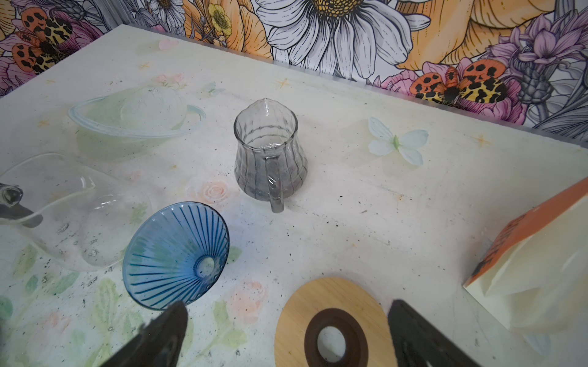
Q1. how much further does the gripper need to advance to be level with the round wooden collar at (x=329, y=302)
In mm, please. Roughly is fine.
A1. It's 85 millimeters.

Q2. Is the round wooden collar at (x=329, y=302) left or right of the gripper, and by how much (mm)? Roughly is fine.
A2. Best guess: 46 millimeters to the right.

